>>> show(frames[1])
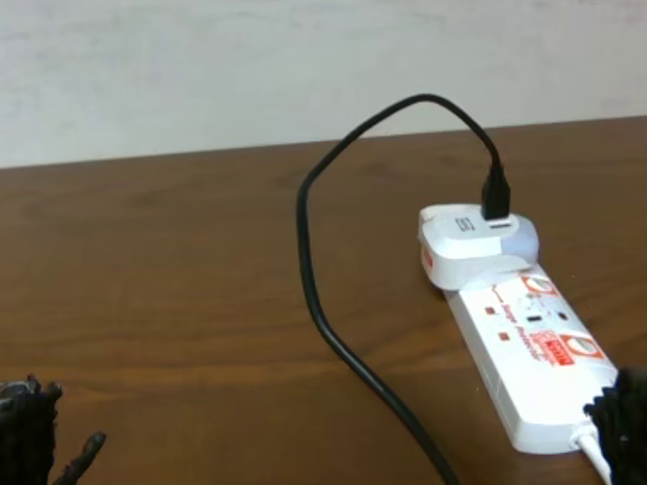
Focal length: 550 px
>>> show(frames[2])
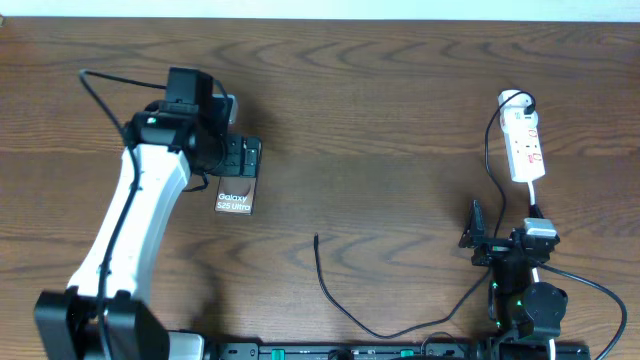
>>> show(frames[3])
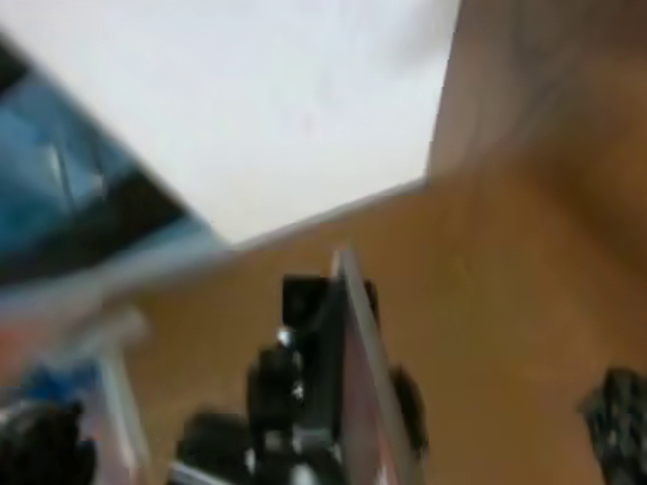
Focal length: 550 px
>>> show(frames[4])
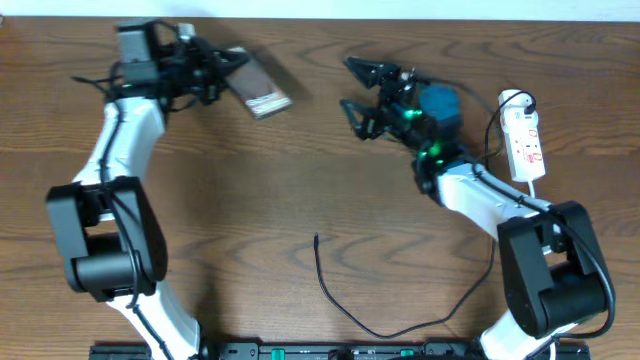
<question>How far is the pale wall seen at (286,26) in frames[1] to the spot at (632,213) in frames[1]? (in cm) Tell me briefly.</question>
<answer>My estimate is 36.6 centimeters.</answer>
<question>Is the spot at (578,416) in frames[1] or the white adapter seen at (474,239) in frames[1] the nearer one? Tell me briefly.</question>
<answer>the spot at (578,416) in frames[1]</answer>
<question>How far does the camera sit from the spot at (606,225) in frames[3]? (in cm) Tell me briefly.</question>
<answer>Roughly 39.3 centimeters from the viewpoint.</answer>
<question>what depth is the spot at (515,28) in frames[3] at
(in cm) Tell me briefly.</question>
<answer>That's 41.7 centimeters.</answer>
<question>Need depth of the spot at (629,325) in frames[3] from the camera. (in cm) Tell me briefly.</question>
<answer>Depth: 41.7 centimeters.</answer>
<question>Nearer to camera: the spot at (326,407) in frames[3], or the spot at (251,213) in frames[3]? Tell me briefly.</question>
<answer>The closer one is the spot at (326,407) in frames[3].</answer>
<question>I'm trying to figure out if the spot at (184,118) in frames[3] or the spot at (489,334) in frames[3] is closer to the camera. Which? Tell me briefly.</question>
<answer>Closer: the spot at (184,118) in frames[3]</answer>
